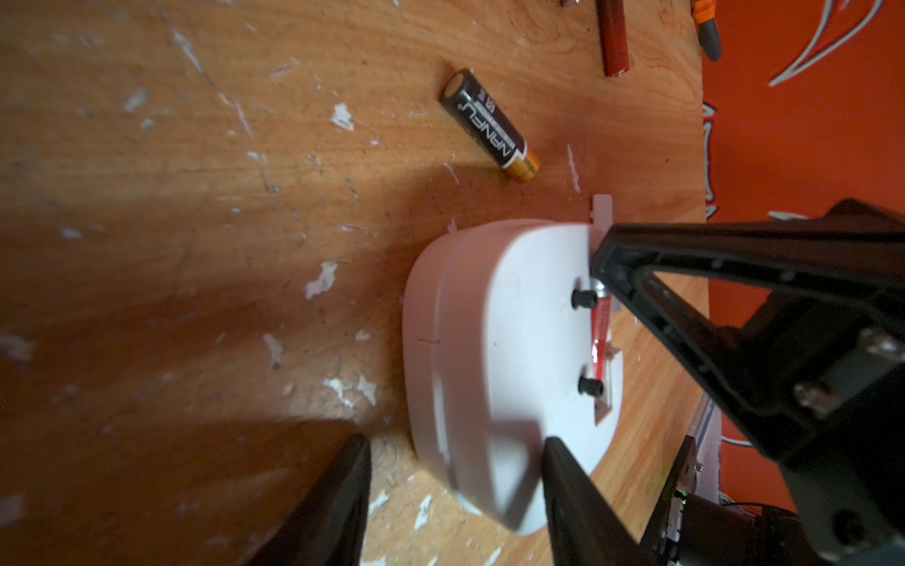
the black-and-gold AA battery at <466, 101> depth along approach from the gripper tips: 6 centimetres.
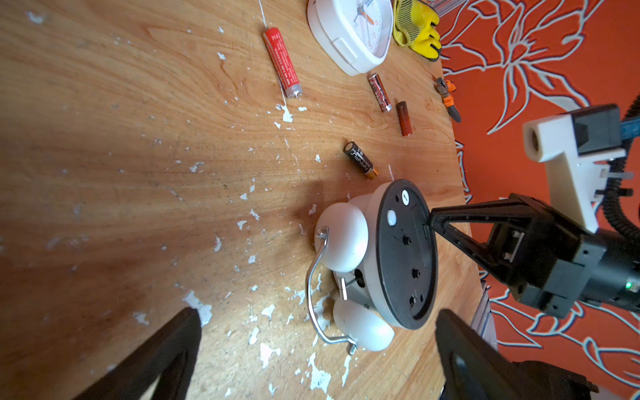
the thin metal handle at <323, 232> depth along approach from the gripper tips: 6 centimetres.
